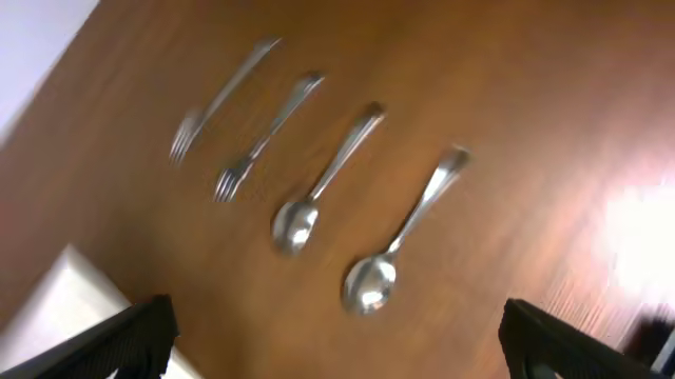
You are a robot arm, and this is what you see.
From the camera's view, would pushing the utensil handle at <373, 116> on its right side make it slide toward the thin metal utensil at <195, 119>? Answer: yes
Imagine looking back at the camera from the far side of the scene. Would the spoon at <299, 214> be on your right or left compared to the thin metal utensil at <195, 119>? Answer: left
